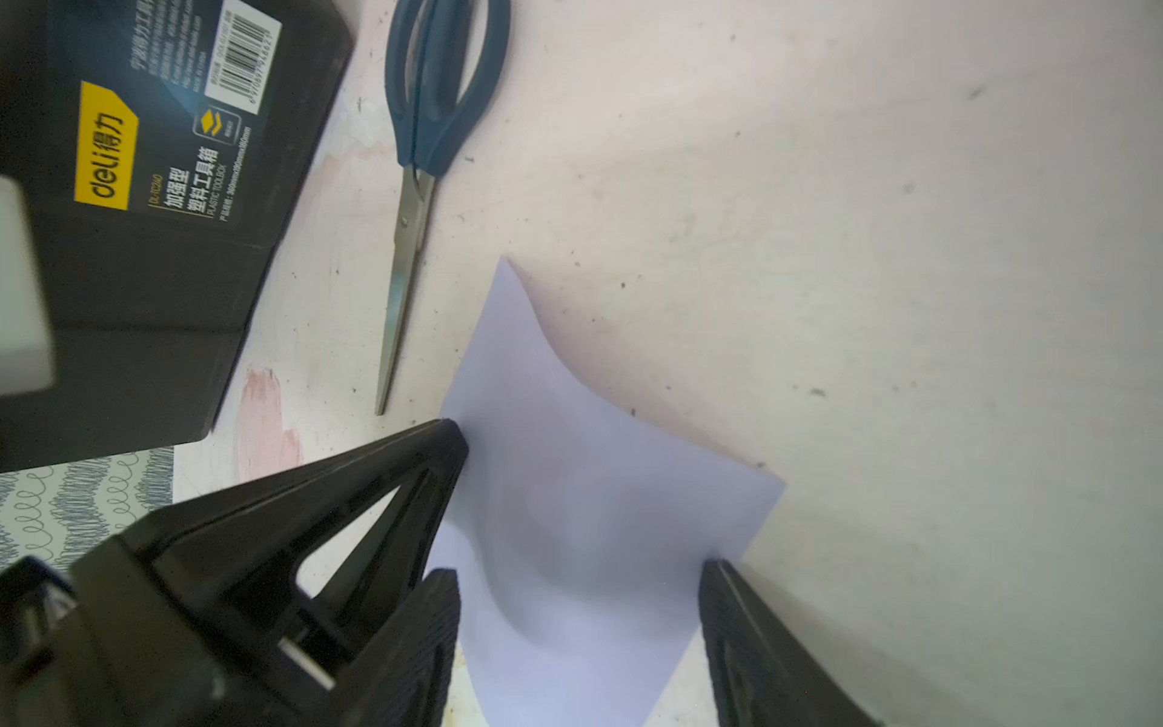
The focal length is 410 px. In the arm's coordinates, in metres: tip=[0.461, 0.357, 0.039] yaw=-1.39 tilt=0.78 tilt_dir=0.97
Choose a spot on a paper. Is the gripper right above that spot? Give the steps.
Paper: at (591, 513)
Spot straight below the gripper: (623, 555)
Offset right in the image ≈ -0.012 m
Offset up in the image ≈ 0.008 m
Image right, in the arm's axes = (cos(yaw), sin(yaw)) = (cos(-1.39), sin(-1.39)) = (0.180, -0.984)
Image up, in the arm's axes = (-sin(yaw), cos(yaw)) = (0.984, 0.180)
Move = offset right × image right + offset up × image up = -0.012 × (0.180, -0.984) + 0.008 × (0.984, 0.180) = (0.006, 0.013) m
Goal = tip + move = (0.461, 0.357) + (0.006, 0.013) = (0.467, 0.370) m
Length of the move = √(0.006² + 0.013²) = 0.014 m
Lined up (within 0.02 m)? 0.014 < 0.02, so yes
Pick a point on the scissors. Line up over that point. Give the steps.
Scissors: at (434, 122)
Spot straight below the gripper: (623, 555)
Offset right in the image ≈ -0.073 m
Offset up in the image ≈ 0.133 m
Image right, in the arm's axes = (cos(yaw), sin(yaw)) = (cos(-1.39), sin(-1.39)) = (0.180, -0.984)
Image up, in the arm's axes = (-sin(yaw), cos(yaw)) = (0.984, 0.180)
Move = offset right × image right + offset up × image up = -0.073 × (0.180, -0.984) + 0.133 × (0.984, 0.180) = (0.118, 0.096) m
Goal = tip + move = (0.461, 0.357) + (0.118, 0.096) = (0.579, 0.453) m
Length of the move = √(0.118² + 0.096²) = 0.152 m
Lined up already (within 0.02 m)? 0.152 ≥ 0.02, so no
